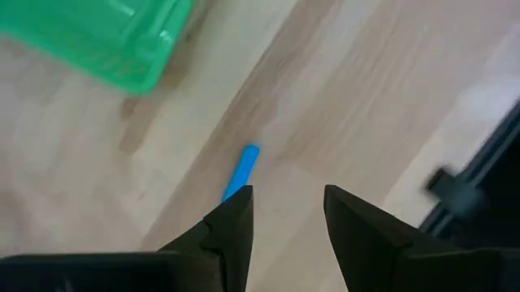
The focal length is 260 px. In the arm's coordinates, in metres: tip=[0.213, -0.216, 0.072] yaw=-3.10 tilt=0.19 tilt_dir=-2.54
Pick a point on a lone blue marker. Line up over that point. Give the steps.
Lone blue marker: pixel (240, 170)
Spot straight below the gripper: (259, 150)
Offset right in the picture ≈ -0.014 m
Offset up in the picture ≈ -0.013 m
Picture right, in the arm's axes = (cos(yaw), sin(yaw)) = (cos(-3.10), sin(-3.10)) = (-0.999, -0.042)
Picture up, in the arm's axes = (-sin(yaw), cos(yaw)) = (0.042, -0.999)
Move = offset right · picture right + offset up · picture up = -0.014 · (-0.999, -0.042) + (-0.013) · (0.042, -0.999) = (0.013, 0.014) m
Target = tip + move = (0.213, -0.216) + (0.013, 0.014) = (0.226, -0.202) m
Distance to move = √(0.013² + 0.014²) = 0.019 m
Already lined up (within 0.02 m)? 0.019 < 0.02, so yes
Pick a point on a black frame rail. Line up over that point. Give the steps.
Black frame rail: pixel (470, 186)
Spot straight below the gripper: (259, 150)
Offset right in the picture ≈ 0.176 m
Offset up in the picture ≈ -0.038 m
Picture right, in the arm's axes = (cos(yaw), sin(yaw)) = (cos(-3.10), sin(-3.10)) = (-0.999, -0.042)
Picture up, in the arm's axes = (-sin(yaw), cos(yaw)) = (0.042, -0.999)
Move = offset right · picture right + offset up · picture up = 0.176 · (-0.999, -0.042) + (-0.038) · (0.042, -0.999) = (-0.177, 0.031) m
Target = tip + move = (0.213, -0.216) + (-0.177, 0.031) = (0.036, -0.185) m
Distance to move = √((-0.177)² + 0.031²) = 0.180 m
Already lined up (within 0.02 m)? 0.180 ≥ 0.02, so no
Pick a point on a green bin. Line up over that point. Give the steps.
Green bin: pixel (106, 40)
Spot straight below the gripper: (259, 150)
Offset right in the picture ≈ -0.092 m
Offset up in the picture ≈ 0.070 m
Picture right, in the arm's axes = (cos(yaw), sin(yaw)) = (cos(-3.10), sin(-3.10)) = (-0.999, -0.042)
Picture up, in the arm's axes = (-sin(yaw), cos(yaw)) = (0.042, -0.999)
Move = offset right · picture right + offset up · picture up = -0.092 · (-0.999, -0.042) + 0.070 · (0.042, -0.999) = (0.095, -0.066) m
Target = tip + move = (0.213, -0.216) + (0.095, -0.066) = (0.308, -0.282) m
Distance to move = √(0.095² + (-0.066)²) = 0.116 m
Already lined up (within 0.02 m)? 0.116 ≥ 0.02, so no
